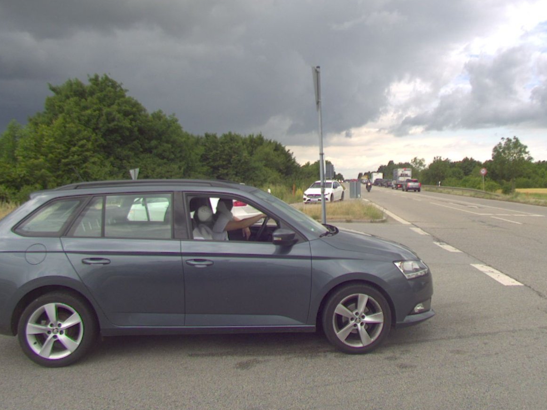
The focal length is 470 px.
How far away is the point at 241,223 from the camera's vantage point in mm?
4912

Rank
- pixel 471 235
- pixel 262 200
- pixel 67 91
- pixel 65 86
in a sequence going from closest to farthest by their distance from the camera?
pixel 262 200 < pixel 471 235 < pixel 67 91 < pixel 65 86

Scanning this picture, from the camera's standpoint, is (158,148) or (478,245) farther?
(158,148)

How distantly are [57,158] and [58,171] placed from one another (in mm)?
957

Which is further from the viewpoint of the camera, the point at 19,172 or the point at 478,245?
the point at 19,172

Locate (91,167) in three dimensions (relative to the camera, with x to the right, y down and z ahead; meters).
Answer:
(-12.25, -2.51, 32.79)

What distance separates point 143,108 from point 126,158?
1031 cm

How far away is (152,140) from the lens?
38.9 meters

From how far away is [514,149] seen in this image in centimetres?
4943

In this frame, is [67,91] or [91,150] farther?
[67,91]

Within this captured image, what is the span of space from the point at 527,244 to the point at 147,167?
1164 inches

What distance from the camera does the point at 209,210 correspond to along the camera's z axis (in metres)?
4.30

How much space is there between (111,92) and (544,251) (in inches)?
1342

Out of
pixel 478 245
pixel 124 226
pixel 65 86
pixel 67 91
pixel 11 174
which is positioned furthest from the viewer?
pixel 65 86

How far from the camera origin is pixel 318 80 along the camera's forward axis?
7.94 metres

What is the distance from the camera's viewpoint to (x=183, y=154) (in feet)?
126

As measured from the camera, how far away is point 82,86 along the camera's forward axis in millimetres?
37393

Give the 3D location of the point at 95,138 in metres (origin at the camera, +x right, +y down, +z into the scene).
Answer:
(-12.36, -4.53, 33.69)

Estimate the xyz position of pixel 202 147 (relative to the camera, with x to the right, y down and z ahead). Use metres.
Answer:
(-6.67, -5.30, 44.99)

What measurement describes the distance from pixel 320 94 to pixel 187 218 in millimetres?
4583

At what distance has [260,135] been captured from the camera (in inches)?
2326

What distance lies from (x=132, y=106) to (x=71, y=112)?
462cm

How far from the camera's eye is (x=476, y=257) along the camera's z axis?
337 inches
